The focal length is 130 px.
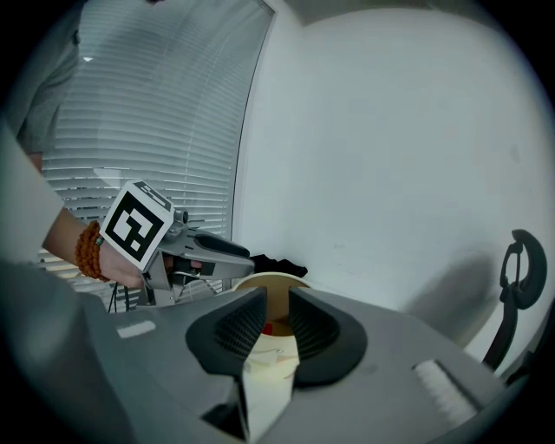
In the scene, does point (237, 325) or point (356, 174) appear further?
point (356, 174)

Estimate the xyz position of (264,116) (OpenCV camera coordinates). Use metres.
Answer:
(-0.061, -0.444, 0.473)

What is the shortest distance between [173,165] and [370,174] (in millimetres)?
672

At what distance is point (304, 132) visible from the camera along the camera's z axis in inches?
22.90

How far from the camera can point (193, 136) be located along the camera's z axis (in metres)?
0.31

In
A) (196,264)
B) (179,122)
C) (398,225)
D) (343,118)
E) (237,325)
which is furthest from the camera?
(343,118)

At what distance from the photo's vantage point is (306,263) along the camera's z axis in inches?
24.19

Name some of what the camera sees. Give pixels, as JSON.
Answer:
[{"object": "container", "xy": [270, 368]}]

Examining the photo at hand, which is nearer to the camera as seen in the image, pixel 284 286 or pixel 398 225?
pixel 284 286

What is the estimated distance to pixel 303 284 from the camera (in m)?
0.29

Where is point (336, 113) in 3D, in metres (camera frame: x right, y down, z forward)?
(0.269, -0.501, 0.482)

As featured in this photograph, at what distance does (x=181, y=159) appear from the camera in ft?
1.00

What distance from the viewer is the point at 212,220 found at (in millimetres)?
422

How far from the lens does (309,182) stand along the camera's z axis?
0.59 metres

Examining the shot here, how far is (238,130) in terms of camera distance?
405 mm

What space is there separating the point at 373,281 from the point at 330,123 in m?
0.72

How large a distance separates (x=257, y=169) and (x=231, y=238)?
0.949ft

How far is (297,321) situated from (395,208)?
21.01 inches
